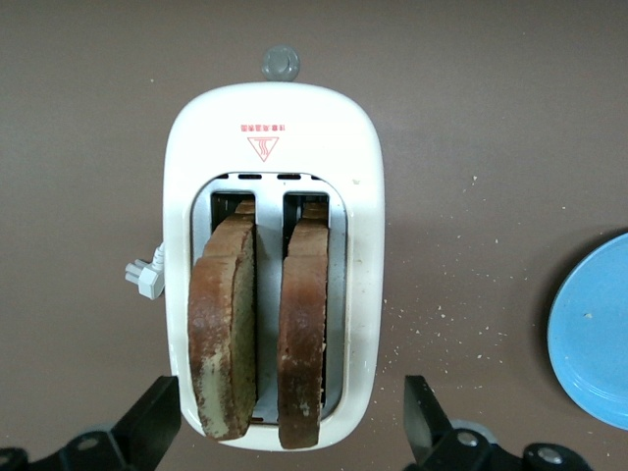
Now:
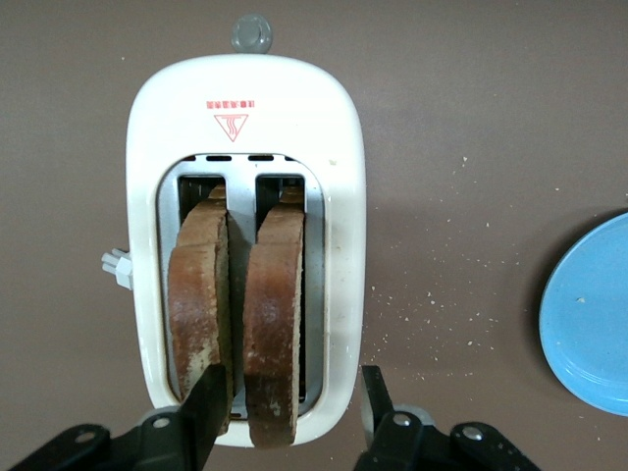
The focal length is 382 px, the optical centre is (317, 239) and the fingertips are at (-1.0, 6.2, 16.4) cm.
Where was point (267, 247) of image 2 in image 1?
[299, 259]
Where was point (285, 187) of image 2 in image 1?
[305, 204]
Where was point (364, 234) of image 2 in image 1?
[383, 248]
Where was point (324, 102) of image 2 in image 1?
[349, 127]
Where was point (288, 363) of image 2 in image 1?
[318, 366]
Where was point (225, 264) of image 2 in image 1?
[248, 275]
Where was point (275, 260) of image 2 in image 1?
[307, 271]
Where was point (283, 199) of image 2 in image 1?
[305, 215]
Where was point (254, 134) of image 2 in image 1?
[284, 155]
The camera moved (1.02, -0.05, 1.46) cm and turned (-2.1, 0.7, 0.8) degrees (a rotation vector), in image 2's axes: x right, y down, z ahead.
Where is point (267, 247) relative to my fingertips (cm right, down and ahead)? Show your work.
Same point in image 1: (299, 259)
Lens distortion: small
Without the rotation = (299, 259) rotated by (2.1, -0.7, -0.8) degrees = (295, 245)
Shift in x = 295 - 267 = 28 px
Pixels from centre = 295 - 317 = -22 px
Depth = (focal length * move right - pixels from centre * move ahead) / shift = (382 * 1.02 - (-22) * 1.46) / 28 = (389.64 - (-32.12)) / 28 = 421.76 / 28 = 15.1 cm
Right of the camera = (x - centre x) * depth / focal length = (267 - 317) * 15.1 / 382 = -2.0 cm
Down from the camera = (y - centre y) * depth / focal length = (247 - 239) * 15.1 / 382 = 0.3 cm
Offset = (right, down, depth) - fingertips = (-2.0, 0.3, 15.1) - (-1.0, 6.2, 16.4) = (-1.0, -5.9, -1.3) cm
Between the fingers? no
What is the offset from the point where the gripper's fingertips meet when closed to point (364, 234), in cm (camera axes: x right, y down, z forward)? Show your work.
Same point in image 1: (383, 248)
Lens distortion: small
Without the rotation = (383, 248) rotated by (2.1, -0.7, -0.8) degrees = (378, 233)
Shift in x = 378 - 364 = 14 px
Pixels from centre = 378 - 317 = 61 px
Depth = (focal length * move right - pixels from centre * move ahead) / shift = (382 * 1.02 - 61 * 1.46) / 14 = (389.64 - 89.06) / 14 = 300.58 / 14 = 21.5 cm
Right of the camera = (x - centre x) * depth / focal length = (364 - 317) * 21.5 / 382 = 2.6 cm
Down from the camera = (y - centre y) * depth / focal length = (234 - 239) * 21.5 / 382 = -0.3 cm
Offset = (right, down, depth) - fingertips = (2.6, -0.3, 21.5) - (-1.0, 6.2, 16.4) = (3.6, -6.5, 5.1) cm
Between the fingers? no
